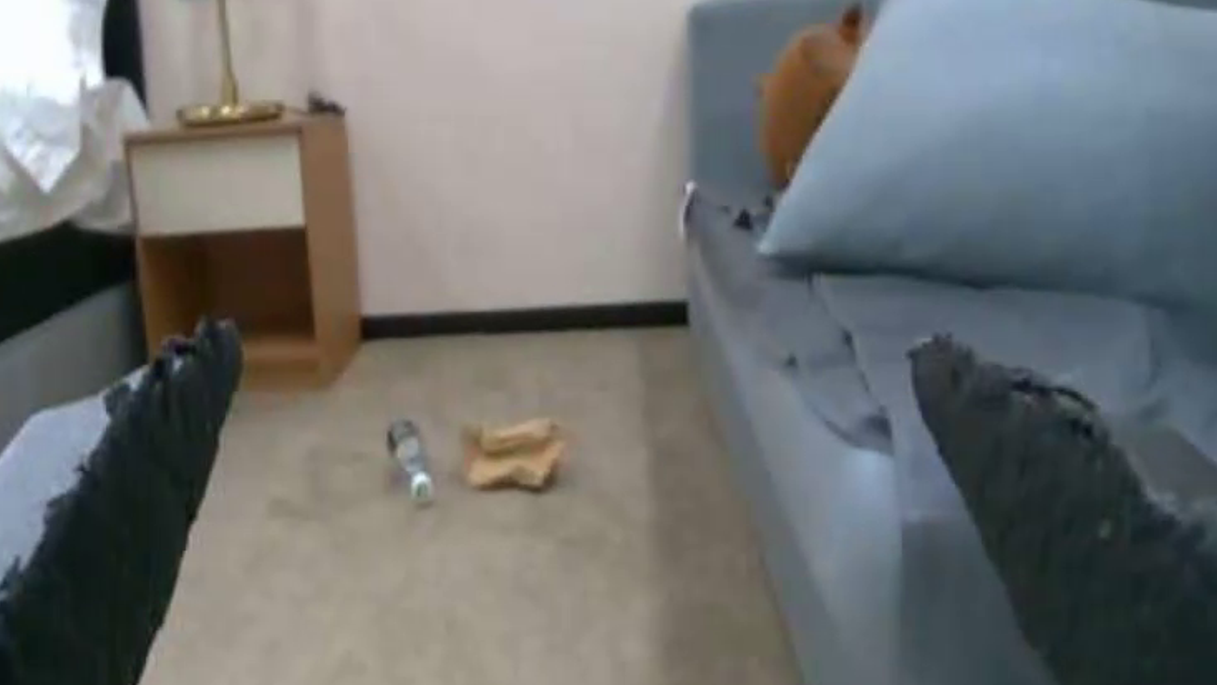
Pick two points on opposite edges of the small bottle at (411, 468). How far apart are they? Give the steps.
Actual size ≈ 13.8 cm
Endpoints: (398, 420), (421, 504)
Size in the image = sqrt((421 - 398)^2 + (504 - 420)^2) = 87 px
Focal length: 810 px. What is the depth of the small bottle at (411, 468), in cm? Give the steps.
Distance from the camera = focal length * actual size / size in the image = 810 * 13.8 / 87 = 128.5 cm
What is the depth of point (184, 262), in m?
1.906
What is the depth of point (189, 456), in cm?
8.9
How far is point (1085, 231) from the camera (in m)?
0.739
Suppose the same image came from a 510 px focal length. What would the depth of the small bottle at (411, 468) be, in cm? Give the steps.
Distance from the camera = focal length * actual size / size in the image = 510 * 13.8 / 87 = 80.9 cm
